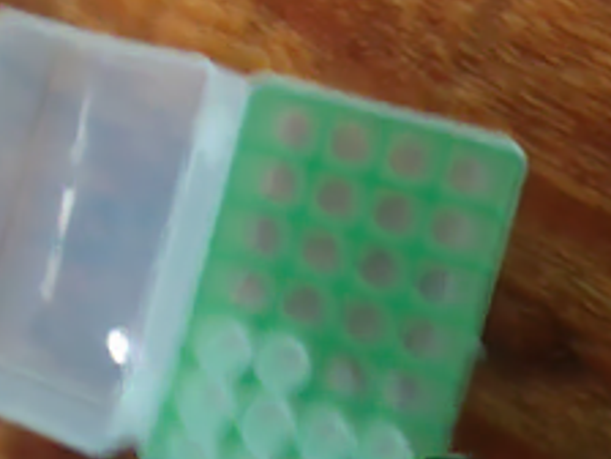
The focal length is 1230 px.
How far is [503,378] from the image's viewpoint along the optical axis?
0.501m

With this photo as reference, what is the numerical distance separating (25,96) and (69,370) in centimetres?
10.0

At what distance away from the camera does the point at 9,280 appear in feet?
1.482

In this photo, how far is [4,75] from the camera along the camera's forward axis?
1.358 ft

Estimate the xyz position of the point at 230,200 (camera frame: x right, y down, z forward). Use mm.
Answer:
(-22, -8, 361)

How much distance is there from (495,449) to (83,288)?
17.7cm

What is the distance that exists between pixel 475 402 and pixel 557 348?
40mm

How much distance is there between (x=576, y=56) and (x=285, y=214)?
0.606 feet

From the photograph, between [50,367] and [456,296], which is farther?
[50,367]

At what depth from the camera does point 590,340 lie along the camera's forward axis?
0.498 meters

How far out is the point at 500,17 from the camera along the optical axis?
490mm

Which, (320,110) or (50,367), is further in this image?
(50,367)

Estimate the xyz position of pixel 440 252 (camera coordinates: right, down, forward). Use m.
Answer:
(0.039, 0.007, 0.360)

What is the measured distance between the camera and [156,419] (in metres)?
0.363

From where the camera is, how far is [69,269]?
0.461 m

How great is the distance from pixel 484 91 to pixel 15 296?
0.652 feet

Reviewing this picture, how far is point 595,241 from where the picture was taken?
496 mm

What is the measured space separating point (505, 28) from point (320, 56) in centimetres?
7.6

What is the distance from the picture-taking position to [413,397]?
36.2 cm

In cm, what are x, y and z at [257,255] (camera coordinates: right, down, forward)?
(-1.4, 0.7, 36.1)
